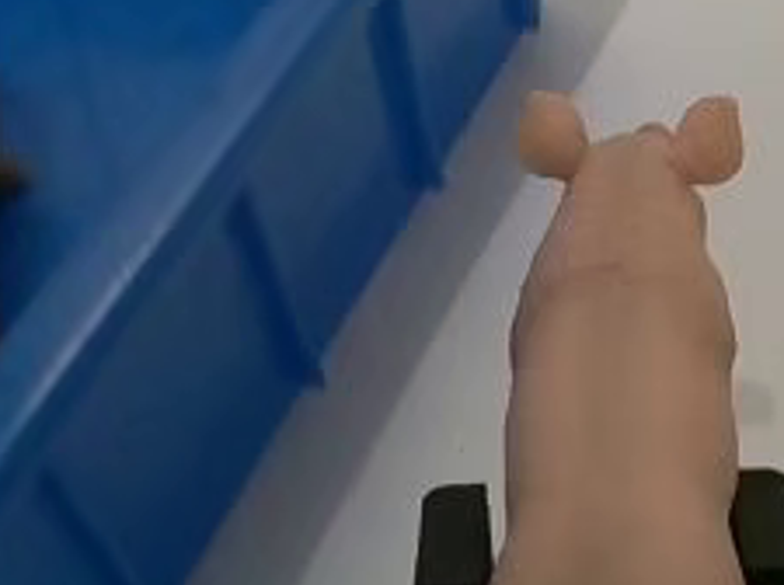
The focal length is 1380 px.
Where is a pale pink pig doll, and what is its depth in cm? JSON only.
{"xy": [618, 381], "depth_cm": 16.0}
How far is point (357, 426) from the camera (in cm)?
23.1
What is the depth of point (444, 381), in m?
0.237
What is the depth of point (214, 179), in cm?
17.5
